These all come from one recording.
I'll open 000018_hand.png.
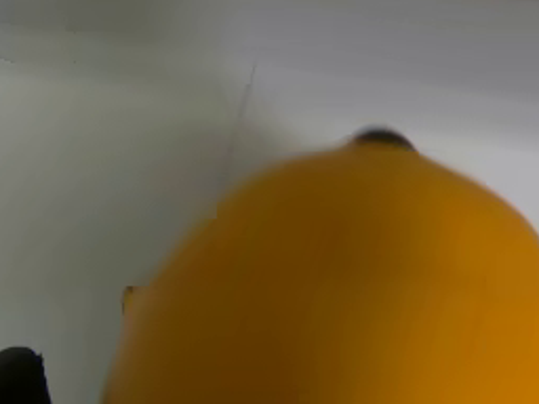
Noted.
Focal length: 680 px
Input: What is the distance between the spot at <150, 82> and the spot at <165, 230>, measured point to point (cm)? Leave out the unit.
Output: 5.7
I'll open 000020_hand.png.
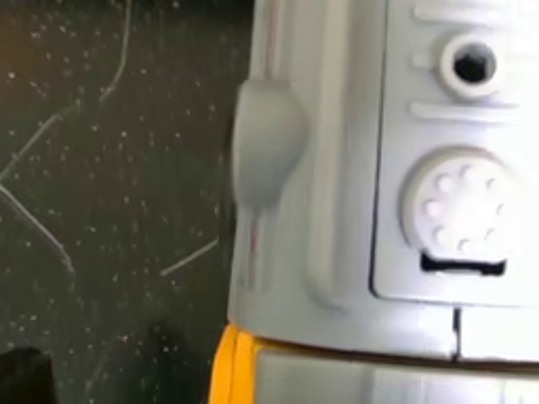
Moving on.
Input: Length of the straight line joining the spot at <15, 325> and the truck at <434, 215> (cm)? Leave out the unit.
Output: 10.3
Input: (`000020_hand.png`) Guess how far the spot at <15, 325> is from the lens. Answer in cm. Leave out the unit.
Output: 14.0
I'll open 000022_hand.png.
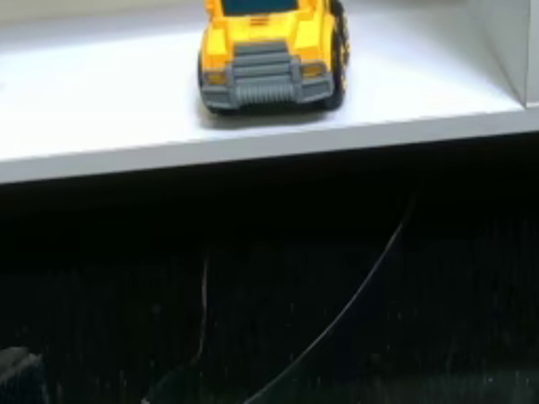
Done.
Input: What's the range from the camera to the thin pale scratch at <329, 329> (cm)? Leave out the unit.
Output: 32.1
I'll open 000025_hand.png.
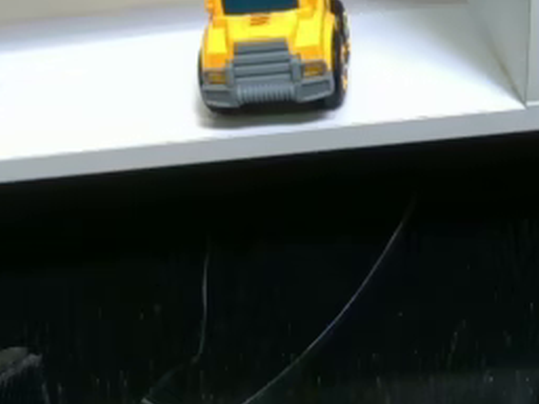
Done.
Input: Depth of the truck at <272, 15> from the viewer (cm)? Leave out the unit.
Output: 28.1
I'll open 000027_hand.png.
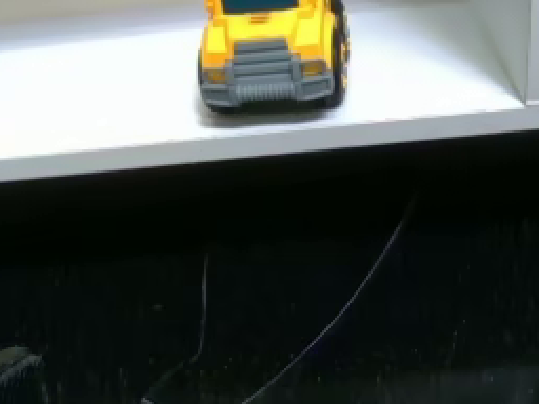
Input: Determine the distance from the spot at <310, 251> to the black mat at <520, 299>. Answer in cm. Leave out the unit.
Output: 11.5
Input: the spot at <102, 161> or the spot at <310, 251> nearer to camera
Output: spot at <102, 161>
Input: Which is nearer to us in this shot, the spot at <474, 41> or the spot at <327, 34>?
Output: spot at <327, 34>
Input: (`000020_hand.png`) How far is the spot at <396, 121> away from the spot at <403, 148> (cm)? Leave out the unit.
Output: 0.3
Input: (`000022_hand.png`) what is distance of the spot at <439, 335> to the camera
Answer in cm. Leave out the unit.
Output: 30.6
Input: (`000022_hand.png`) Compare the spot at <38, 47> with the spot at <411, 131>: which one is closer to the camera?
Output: spot at <411, 131>
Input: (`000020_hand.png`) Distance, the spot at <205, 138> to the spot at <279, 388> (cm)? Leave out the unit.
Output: 8.2
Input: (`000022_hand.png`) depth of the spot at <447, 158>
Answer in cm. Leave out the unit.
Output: 42.5
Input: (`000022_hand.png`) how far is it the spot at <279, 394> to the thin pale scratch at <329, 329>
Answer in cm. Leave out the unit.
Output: 4.2
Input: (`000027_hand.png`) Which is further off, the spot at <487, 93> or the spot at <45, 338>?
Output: spot at <45, 338>
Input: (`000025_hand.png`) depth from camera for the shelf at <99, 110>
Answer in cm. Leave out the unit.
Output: 33.9
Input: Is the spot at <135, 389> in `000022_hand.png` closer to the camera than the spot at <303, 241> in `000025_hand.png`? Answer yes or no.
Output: Yes.
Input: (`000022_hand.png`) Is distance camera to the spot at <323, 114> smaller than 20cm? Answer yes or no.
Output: No.
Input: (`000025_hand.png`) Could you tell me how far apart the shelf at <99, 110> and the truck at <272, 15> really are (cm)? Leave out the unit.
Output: 10.6
